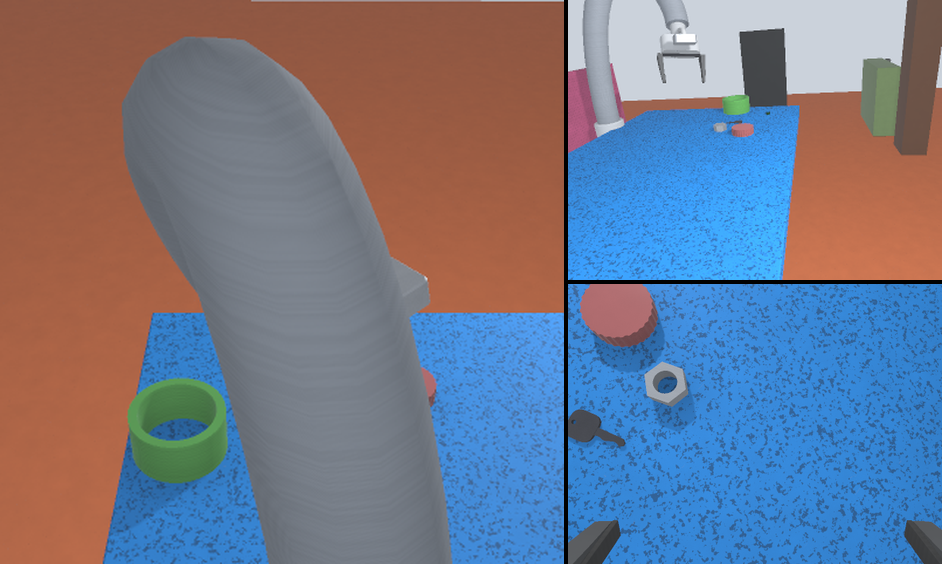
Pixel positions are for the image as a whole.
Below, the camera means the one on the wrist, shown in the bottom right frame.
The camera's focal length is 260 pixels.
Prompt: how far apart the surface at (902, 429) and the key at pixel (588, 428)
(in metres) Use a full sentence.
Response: The direct distance between the surface at (902, 429) and the key at pixel (588, 428) works out to 0.287 metres.

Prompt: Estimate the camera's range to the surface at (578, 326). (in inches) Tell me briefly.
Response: The surface at (578, 326) is at a depth of 9.3 inches.

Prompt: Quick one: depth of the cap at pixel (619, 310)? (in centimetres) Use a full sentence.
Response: Seen from the camera, the cap at pixel (619, 310) lies at a depth of 22.3 centimetres.

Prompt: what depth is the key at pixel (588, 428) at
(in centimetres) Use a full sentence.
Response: The key at pixel (588, 428) appears at a camera distance of 22.3 centimetres.

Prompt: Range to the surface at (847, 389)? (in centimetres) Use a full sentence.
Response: From where the picture was taken, the surface at (847, 389) is about 25.8 centimetres away.

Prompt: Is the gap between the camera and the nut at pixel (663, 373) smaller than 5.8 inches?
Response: no

